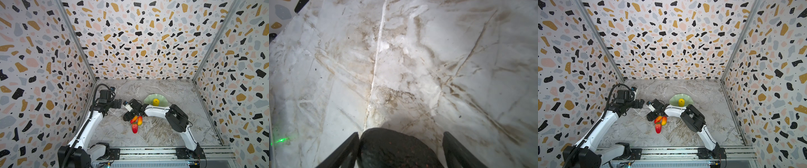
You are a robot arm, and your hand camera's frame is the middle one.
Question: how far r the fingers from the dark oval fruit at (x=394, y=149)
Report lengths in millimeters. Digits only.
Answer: 16

